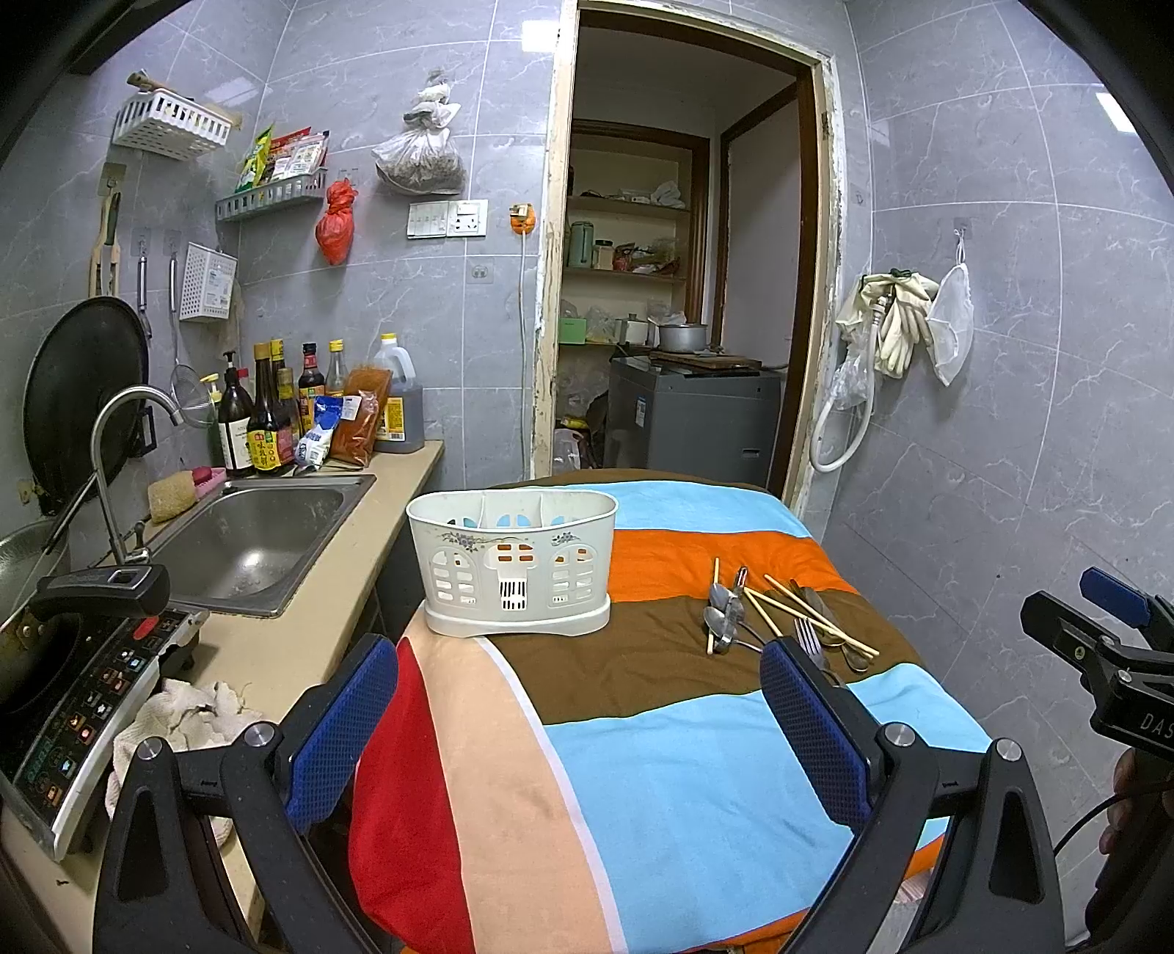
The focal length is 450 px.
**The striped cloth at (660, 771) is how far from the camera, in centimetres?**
approximately 28 centimetres

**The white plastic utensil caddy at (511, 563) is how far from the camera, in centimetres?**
approximately 38 centimetres

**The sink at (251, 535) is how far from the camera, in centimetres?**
approximately 71 centimetres

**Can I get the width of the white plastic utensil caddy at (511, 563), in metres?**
approximately 0.17 metres

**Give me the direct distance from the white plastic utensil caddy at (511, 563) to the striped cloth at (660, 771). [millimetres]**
approximately 206 millimetres

